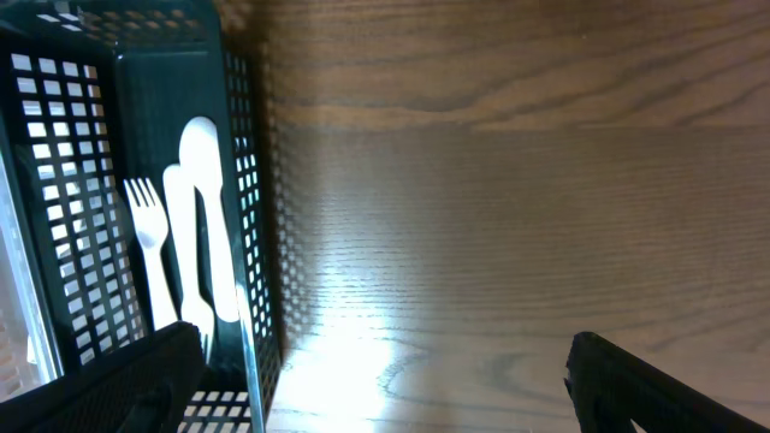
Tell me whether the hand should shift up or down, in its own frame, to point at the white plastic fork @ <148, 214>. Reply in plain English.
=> To aim directly at the white plastic fork @ <148, 214>, the end effector must shift, in its own frame, down.
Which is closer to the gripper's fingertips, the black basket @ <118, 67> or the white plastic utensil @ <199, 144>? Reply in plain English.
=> The closer one is the white plastic utensil.
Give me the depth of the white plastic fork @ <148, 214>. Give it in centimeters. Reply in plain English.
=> The camera is 29.3 cm from the white plastic fork @ <148, 214>.
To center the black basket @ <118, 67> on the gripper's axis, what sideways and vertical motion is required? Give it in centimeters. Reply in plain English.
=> The alignment correction needed for the black basket @ <118, 67> in the gripper's frame is 18.7 cm left and 5.2 cm up.
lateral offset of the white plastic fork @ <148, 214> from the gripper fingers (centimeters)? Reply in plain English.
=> I'd say 17.7 cm left.
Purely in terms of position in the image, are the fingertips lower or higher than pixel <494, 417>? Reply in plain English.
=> In the image, the fingertips appear higher than pixel <494, 417>.
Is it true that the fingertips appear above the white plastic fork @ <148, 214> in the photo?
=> No.
